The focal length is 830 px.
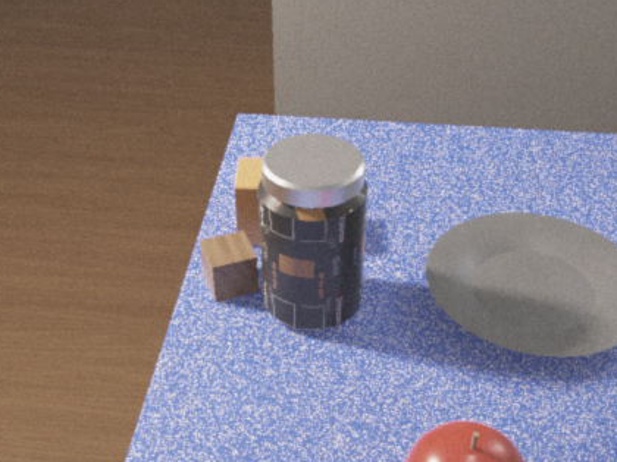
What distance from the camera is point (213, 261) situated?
0.526 meters

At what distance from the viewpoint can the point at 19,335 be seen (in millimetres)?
1566

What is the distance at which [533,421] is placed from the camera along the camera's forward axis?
0.461 metres

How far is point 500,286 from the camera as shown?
547 millimetres

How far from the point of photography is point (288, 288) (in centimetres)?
49.4

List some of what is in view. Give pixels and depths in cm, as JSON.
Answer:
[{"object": "cube", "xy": [229, 266], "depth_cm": 52.6}, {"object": "plate", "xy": [538, 285], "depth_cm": 54.8}, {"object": "jar", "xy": [312, 231], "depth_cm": 46.4}]
